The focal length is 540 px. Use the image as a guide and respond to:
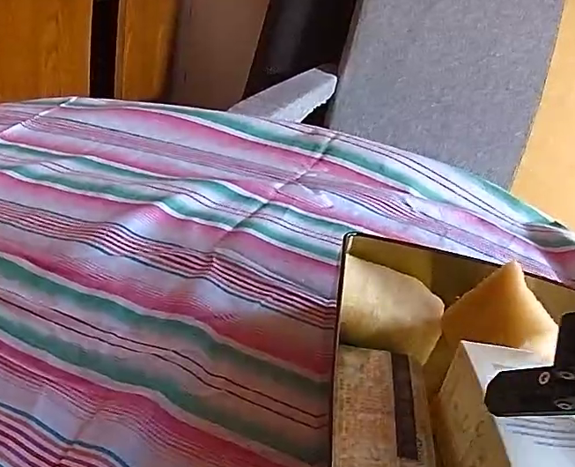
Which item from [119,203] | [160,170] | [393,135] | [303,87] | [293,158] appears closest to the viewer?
[119,203]

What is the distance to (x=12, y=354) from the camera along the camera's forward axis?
263mm

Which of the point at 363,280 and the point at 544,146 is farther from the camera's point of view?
the point at 544,146

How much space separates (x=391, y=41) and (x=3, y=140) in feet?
2.428

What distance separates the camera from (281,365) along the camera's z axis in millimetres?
291

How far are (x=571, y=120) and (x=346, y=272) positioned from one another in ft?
2.724

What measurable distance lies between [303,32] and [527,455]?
1051 mm

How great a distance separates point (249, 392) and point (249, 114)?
0.523m

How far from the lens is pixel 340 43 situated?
1088 millimetres

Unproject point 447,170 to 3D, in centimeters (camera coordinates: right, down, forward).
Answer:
(16.5, -7.2, 55.0)

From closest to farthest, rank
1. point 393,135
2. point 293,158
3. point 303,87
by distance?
point 293,158
point 303,87
point 393,135

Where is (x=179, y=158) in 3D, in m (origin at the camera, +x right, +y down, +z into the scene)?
(-0.103, -0.076, 0.522)

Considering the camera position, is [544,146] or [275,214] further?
[544,146]

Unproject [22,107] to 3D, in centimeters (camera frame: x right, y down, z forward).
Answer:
(-33.1, -18.5, 63.8)

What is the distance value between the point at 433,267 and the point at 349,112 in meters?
0.776

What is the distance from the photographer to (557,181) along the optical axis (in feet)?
3.134

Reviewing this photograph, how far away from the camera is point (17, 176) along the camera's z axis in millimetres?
457

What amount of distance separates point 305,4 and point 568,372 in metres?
1.081

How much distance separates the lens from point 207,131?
0.570 meters

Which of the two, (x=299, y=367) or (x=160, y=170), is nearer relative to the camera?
(x=299, y=367)

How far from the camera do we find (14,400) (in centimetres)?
23.4

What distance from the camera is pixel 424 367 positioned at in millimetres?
280

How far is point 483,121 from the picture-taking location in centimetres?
98.1
